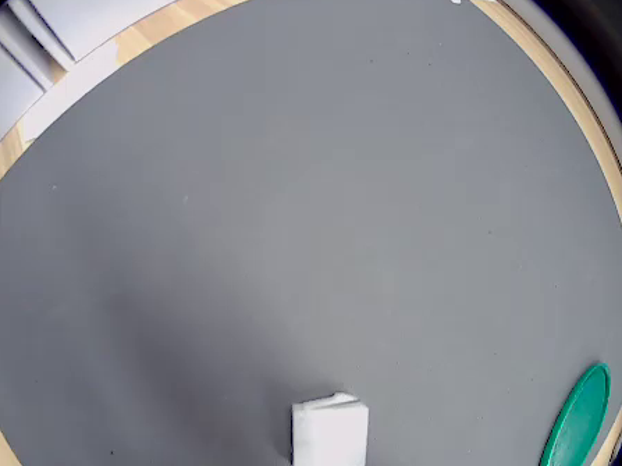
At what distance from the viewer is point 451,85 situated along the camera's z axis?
0.15m

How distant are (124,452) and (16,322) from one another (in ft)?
0.24

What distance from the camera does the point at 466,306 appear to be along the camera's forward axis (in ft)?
0.43

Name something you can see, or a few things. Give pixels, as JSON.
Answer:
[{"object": "lid", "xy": [576, 429]}]

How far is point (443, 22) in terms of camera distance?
0.17 meters

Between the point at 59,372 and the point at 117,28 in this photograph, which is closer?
the point at 59,372

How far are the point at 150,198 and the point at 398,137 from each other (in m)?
0.10

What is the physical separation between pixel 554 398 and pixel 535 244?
0.08m

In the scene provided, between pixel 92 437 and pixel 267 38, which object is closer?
pixel 92 437

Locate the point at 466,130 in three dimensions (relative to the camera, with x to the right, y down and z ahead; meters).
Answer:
(0.070, -0.048, 0.148)

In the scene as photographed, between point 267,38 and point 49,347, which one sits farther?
point 267,38

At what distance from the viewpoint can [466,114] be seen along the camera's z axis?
150 millimetres

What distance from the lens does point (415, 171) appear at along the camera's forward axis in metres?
0.14

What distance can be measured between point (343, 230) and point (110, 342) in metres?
0.09

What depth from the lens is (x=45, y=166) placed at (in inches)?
5.16

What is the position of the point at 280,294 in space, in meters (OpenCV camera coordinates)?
(-0.010, 0.020, 0.128)

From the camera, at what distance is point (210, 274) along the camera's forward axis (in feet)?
0.42

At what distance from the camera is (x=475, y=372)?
127mm
